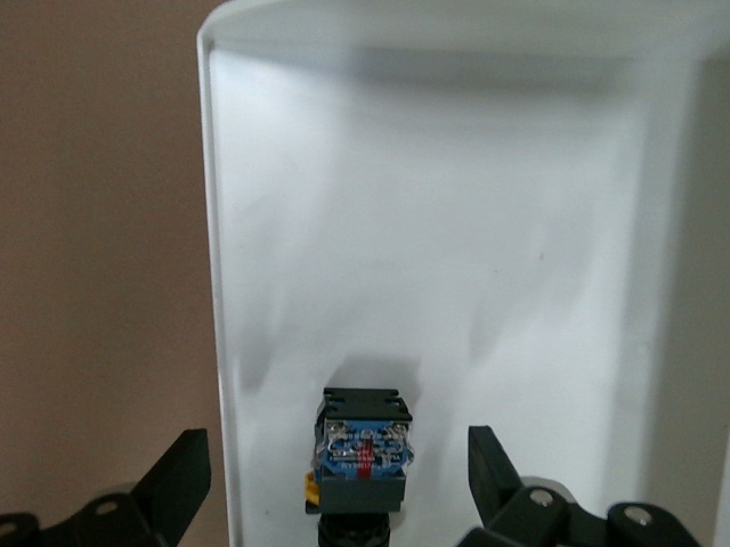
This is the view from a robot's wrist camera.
**Question:** How far into the scene is the surface at x=658, y=241, counting from the camera? Answer in a sentence.
**Answer:** From the look of it, the surface at x=658, y=241 is 19.6 cm from the camera.

**Question:** What's the range from the camera to the surface at x=242, y=25? Answer in a sentence.
**Answer:** From the look of it, the surface at x=242, y=25 is 15.7 cm from the camera.

**Question:** I'm wondering how far the surface at x=186, y=198 is from the surface at x=157, y=275. Answer in a sentence.
**Answer:** From the surface at x=157, y=275 to the surface at x=186, y=198 it is 4.0 cm.

**Question:** The surface at x=228, y=377 is how far from the camera? Answer in a sentence.
**Answer:** Along the camera's viewing axis, the surface at x=228, y=377 is 18.0 cm out.

**Question:** How far does the surface at x=313, y=407 lie from the point of view of this shot? Tell me briefly.
**Answer:** The depth of the surface at x=313, y=407 is 18.7 cm.

**Question:** Work out how far the surface at x=313, y=407 is from the surface at x=242, y=25. Answer in a sentence.
**Answer:** Measured in 3D, the distance from the surface at x=313, y=407 to the surface at x=242, y=25 is 15.0 cm.

**Question:** How far into the scene is the surface at x=157, y=275, counting from the camera? Answer in a sentence.
**Answer:** The z-distance from the camera to the surface at x=157, y=275 is 21.5 cm.

**Question:** Camera distance of the surface at x=193, y=381? Tell me briefly.
**Answer:** The camera depth at the surface at x=193, y=381 is 22.1 cm.

